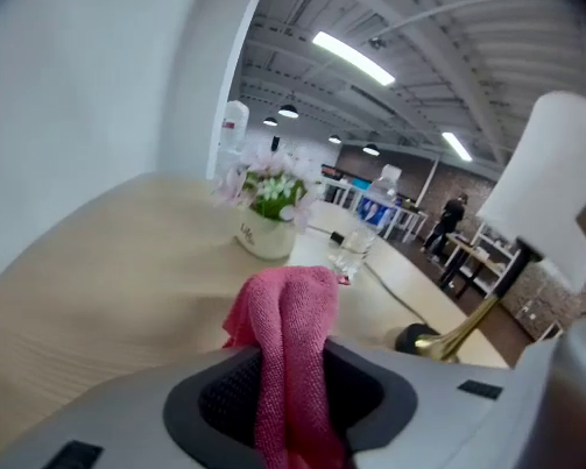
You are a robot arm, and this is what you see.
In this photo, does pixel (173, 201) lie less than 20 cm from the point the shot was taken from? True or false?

false

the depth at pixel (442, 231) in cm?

303.8 cm

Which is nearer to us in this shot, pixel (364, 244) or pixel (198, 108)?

pixel (364, 244)

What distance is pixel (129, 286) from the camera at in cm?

17.5 cm

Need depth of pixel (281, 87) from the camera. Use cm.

402.4 cm

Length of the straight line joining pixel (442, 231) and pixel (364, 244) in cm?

397.5 cm

